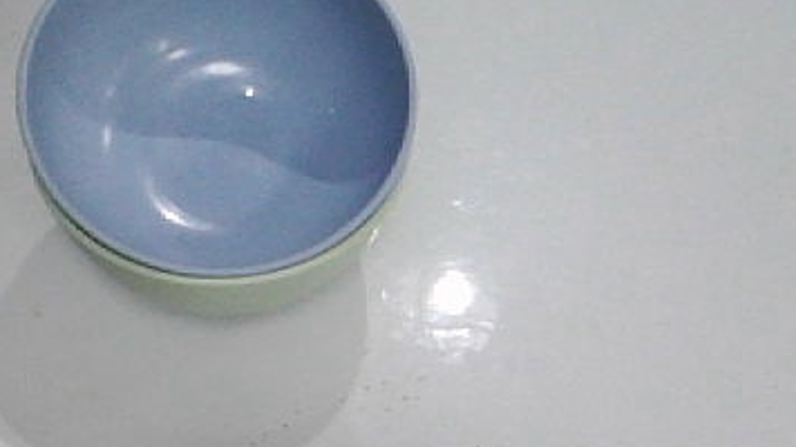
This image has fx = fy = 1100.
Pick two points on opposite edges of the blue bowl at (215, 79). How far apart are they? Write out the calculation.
Real size ≈ 13.4 cm
Edges: (19, 99), (412, 99)
Apparent size = 412 - 19 = 393 px
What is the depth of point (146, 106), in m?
0.425
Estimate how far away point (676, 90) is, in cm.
48.6
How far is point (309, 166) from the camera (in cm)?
42.3
